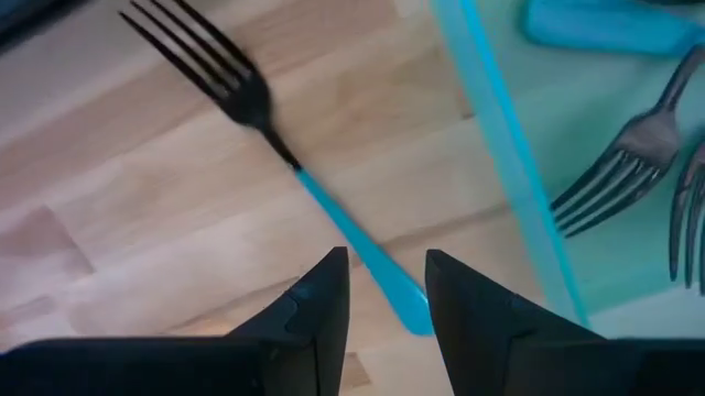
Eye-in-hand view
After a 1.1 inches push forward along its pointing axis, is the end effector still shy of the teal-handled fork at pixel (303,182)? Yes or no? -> Yes
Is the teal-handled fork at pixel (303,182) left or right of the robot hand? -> Left
